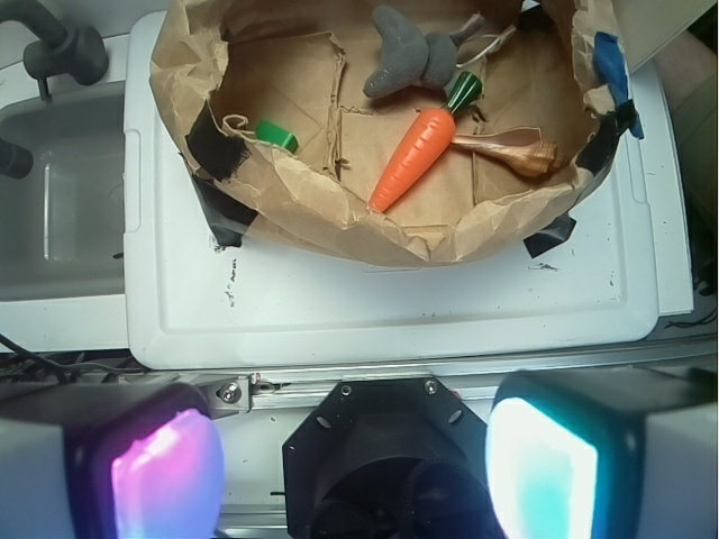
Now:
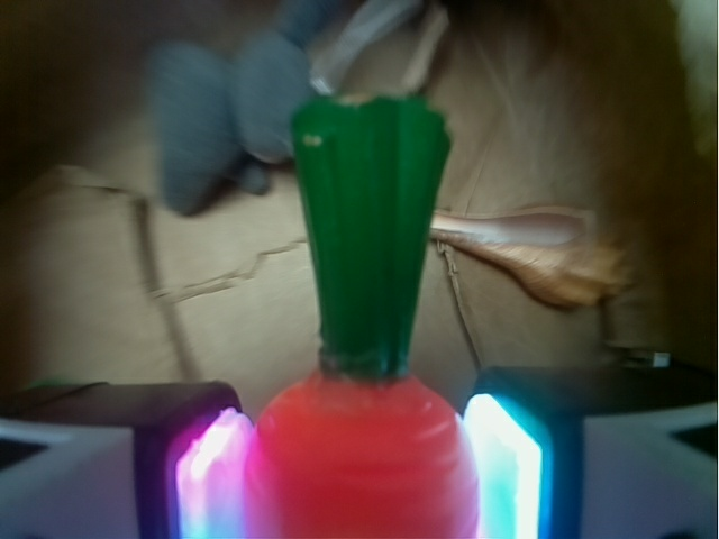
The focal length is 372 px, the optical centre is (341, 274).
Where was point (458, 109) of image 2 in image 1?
[508, 74]
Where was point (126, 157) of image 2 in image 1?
[344, 40]
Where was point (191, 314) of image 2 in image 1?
[348, 120]
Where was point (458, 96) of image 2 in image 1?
[510, 68]
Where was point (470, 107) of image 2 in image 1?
[514, 75]
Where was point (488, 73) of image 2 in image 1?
[528, 63]
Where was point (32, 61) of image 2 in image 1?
out of view
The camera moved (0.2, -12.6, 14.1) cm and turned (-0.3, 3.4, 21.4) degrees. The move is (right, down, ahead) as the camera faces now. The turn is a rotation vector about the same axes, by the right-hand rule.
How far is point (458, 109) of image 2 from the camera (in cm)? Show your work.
Match in image 1: (508, 74)
Lens distortion: too large to triangulate
Estimated depth ≈ 13.9 cm
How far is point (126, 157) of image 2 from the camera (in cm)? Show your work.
Match in image 1: (344, 40)
Lens distortion: too large to triangulate
Estimated depth ≈ 14.1 cm
